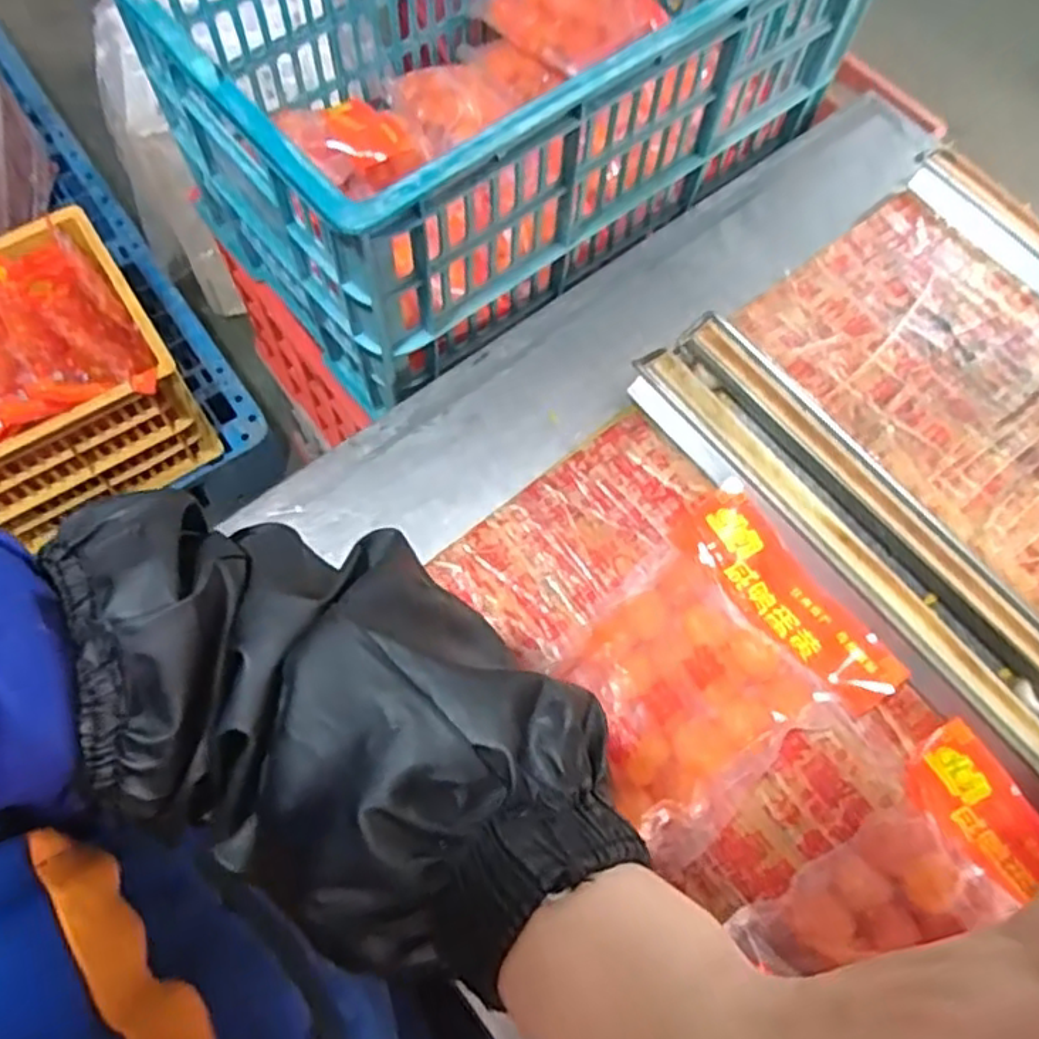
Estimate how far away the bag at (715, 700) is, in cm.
46.4
